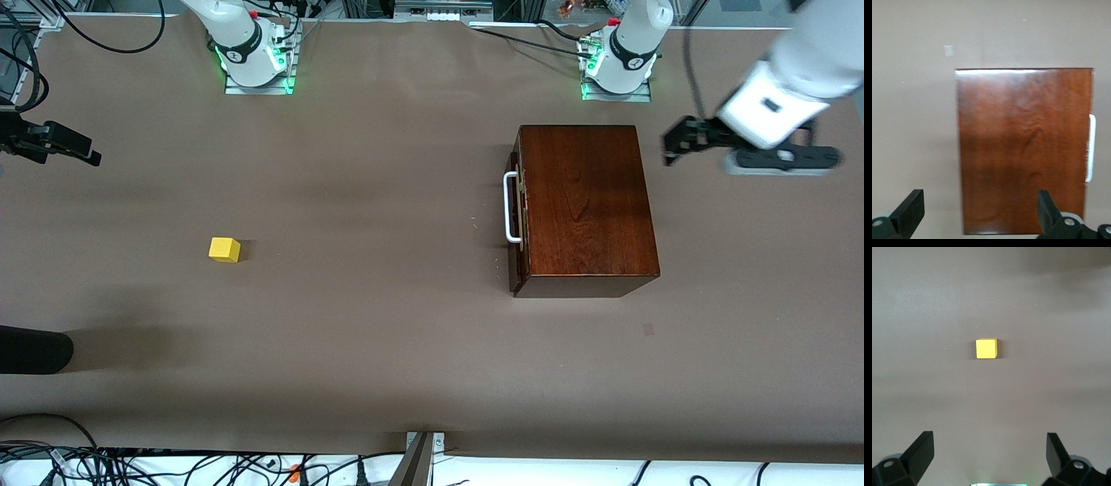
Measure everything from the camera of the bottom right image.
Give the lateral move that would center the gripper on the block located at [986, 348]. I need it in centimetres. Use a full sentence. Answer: The side offset from the fingertips to the block located at [986, 348] works out to 3 centimetres left.
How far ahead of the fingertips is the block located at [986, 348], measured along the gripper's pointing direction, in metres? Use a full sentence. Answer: Moving straight along its axis, the tool tip reaches the level of the block located at [986, 348] after 0.35 metres.
